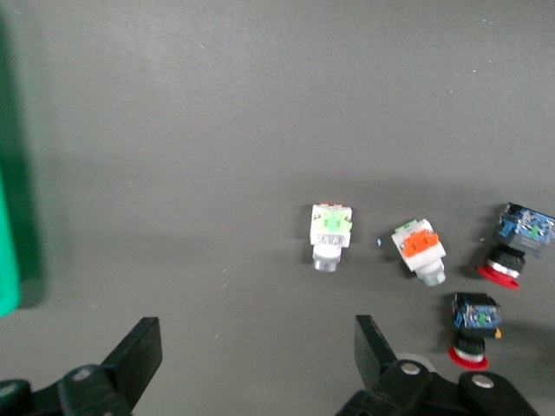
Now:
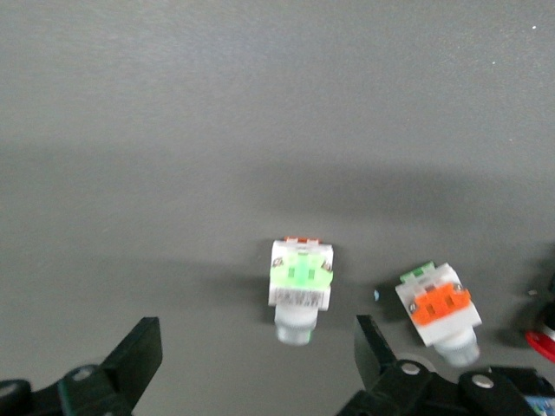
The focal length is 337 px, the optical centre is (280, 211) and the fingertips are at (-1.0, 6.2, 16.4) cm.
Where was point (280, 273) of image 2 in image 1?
[318, 223]
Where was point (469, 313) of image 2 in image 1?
[438, 248]
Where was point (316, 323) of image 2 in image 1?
[340, 257]
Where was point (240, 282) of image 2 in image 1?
[289, 234]
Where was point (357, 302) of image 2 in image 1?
[366, 246]
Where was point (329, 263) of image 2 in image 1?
[349, 217]
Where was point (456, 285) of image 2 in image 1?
[430, 231]
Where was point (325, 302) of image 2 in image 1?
[347, 242]
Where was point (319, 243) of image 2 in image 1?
[342, 206]
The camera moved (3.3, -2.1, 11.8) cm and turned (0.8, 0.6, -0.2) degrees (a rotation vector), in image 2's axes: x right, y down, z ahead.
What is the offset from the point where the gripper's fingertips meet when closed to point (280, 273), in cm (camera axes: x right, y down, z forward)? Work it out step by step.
Same point in image 1: (318, 223)
Lens distortion: small
Corrected for the turn = (318, 223) rotated by (-0.8, -0.6, 0.2) degrees = (314, 228)
Disparity in y = 228 − 273 = -45 px
Pixels from centre = 228 − 211 = 17 px
Depth = (focal length × move down − pixels from centre × move ahead) ÷ disparity = (337 × (-2.1) − 17 × 11.8) ÷ (-45) = (-707.7 − 200.6) ÷ (-45) = -908.3 ÷ (-45) = 20.2 cm
Right of the camera = (x − centre x) × depth ÷ focal length = (280 − 280) × 20.2 ÷ 337 = 0.0 cm
Down from the camera = (y − centre y) × depth ÷ focal length = (273 − 211) × 20.2 ÷ 337 = 3.7 cm
Offset = (right, down, depth) − fingertips = (0.0, 3.7, 20.2) − (-1.0, 6.2, 16.4) = (1.0, -2.5, 3.8) cm
If I closed now, would that point be between the fingertips? no
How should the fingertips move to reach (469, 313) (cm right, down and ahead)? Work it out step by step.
Same point in image 1: (438, 248)
Lens distortion: small
Corrected for the turn = (438, 248) rotated by (-0.8, -0.6, 0.2) degrees = (434, 253)
Disparity in y = 253 − 313 = -60 px
Pixels from centre = 253 − 211 = 42 px
Depth = (focal length × move down − pixels from centre × move ahead) ÷ disparity = (337 × (-2.1) − 42 × 11.8) ÷ (-60) = (-707.7 − 495.6) ÷ (-60) = -1203.3 ÷ (-60) = 20.1 cm
Right of the camera ≈ 11.5 cm
Down from the camera ≈ 6.1 cm
Offset = (right, down, depth) − fingertips = (11.5, 6.1, 20.1) − (-1.0, 6.2, 16.4) = (12.5, -0.1, 3.7) cm
If I closed now, would that point be between the fingertips? no
